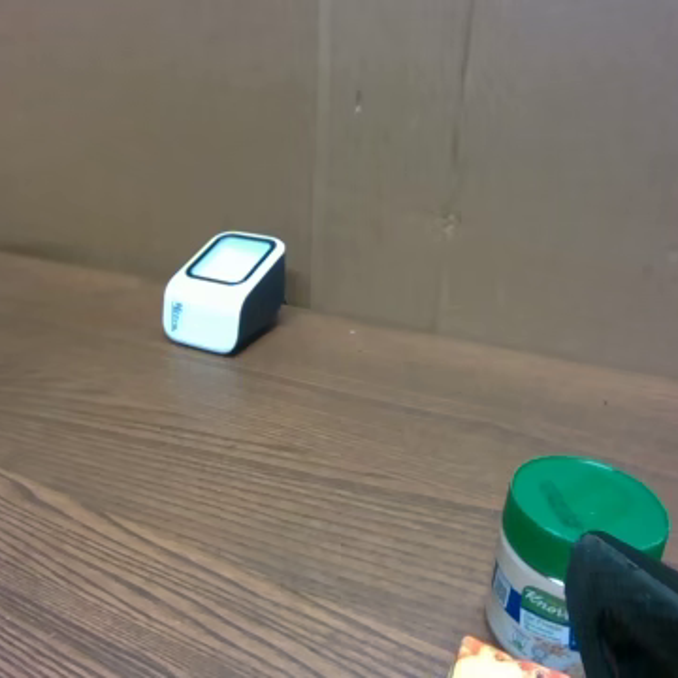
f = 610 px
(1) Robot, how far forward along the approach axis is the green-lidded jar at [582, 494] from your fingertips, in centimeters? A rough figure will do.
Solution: Approximately 15 cm.
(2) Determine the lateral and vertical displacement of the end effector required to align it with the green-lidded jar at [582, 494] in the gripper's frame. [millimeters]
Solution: It's 139 mm right and 109 mm down.
